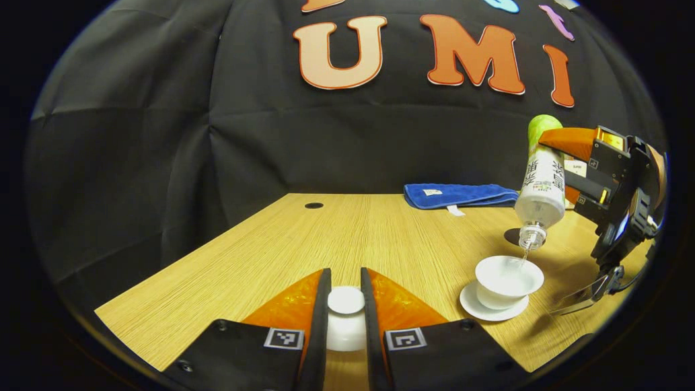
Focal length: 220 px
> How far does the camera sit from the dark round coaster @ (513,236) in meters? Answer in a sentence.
Looking through the camera, the dark round coaster @ (513,236) is about 0.354 metres away.
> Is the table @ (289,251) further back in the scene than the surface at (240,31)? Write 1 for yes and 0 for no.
0
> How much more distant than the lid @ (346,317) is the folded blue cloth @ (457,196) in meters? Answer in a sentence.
The distance from the camera to the folded blue cloth @ (457,196) exceeds that to the lid @ (346,317) by 0.485 metres.
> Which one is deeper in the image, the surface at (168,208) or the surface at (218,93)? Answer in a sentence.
For the surface at (218,93) versus the surface at (168,208), the deeper object is the surface at (218,93).
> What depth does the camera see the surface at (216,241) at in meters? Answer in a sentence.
The distance between the lens and the surface at (216,241) is 0.381 metres.
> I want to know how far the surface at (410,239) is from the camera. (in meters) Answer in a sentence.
Relative to the camera, the surface at (410,239) sits at a depth of 0.419 metres.
